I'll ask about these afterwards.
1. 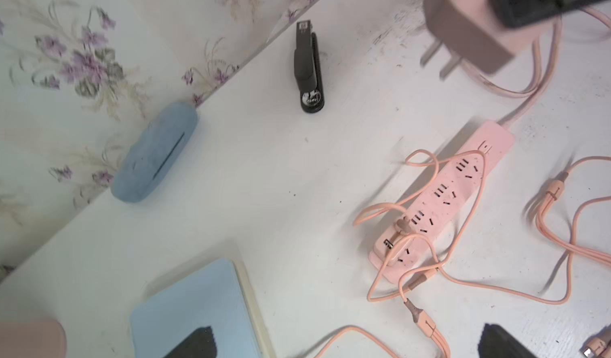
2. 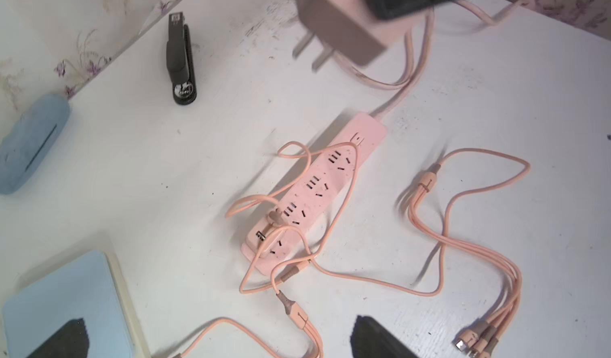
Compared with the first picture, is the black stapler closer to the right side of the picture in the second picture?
no
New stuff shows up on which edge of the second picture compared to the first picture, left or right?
right
